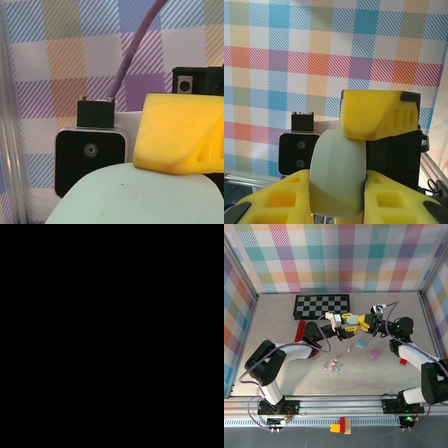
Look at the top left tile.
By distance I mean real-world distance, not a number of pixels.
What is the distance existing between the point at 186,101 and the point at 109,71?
1.899 feet

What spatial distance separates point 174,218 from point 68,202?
25 mm

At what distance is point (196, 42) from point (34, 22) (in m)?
0.366

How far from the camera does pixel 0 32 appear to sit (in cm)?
72.9

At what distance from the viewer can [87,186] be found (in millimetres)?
78

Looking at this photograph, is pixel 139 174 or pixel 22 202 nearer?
pixel 139 174

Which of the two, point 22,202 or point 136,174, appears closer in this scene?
point 136,174

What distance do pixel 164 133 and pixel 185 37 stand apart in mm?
553

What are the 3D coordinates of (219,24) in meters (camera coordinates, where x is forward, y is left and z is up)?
(0.576, -0.213, 0.172)

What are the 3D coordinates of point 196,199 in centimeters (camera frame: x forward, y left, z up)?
(6.8, -2.0, -2.1)

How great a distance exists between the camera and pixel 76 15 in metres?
0.674

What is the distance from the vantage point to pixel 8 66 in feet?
2.438

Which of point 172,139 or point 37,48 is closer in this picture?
point 172,139

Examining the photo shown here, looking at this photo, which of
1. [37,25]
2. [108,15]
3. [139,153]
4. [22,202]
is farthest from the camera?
[22,202]

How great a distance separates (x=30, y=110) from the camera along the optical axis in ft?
2.465

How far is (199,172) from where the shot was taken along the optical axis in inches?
3.34

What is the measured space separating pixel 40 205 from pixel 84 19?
1.534 feet

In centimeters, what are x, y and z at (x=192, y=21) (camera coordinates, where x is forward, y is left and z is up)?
(59.3, -16.2, 18.2)

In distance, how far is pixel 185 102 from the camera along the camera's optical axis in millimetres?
98

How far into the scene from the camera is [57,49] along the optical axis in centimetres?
70.3

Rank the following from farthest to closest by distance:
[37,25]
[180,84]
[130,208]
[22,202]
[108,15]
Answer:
1. [22,202]
2. [37,25]
3. [108,15]
4. [180,84]
5. [130,208]

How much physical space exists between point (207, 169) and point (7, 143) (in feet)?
2.373

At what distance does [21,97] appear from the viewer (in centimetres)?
75.4
